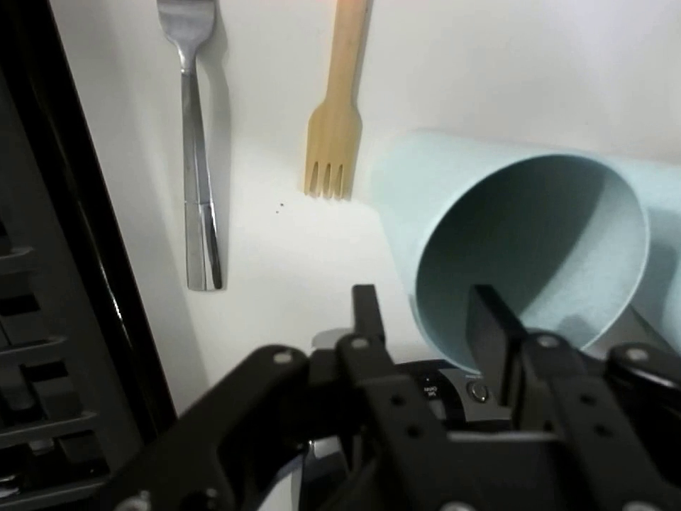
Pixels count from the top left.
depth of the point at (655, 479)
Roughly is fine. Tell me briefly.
The point at (655, 479) is at a depth of 75 mm.
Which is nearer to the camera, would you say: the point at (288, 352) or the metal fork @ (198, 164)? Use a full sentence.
Comparing how far the point at (288, 352) and the metal fork @ (198, 164) are from the camera, the nearer is the point at (288, 352).
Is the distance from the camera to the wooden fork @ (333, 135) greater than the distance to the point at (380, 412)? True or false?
true
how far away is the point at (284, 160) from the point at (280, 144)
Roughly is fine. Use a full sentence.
The 3D distance between the point at (280, 144) and the point at (284, 160) comes to 9 mm.
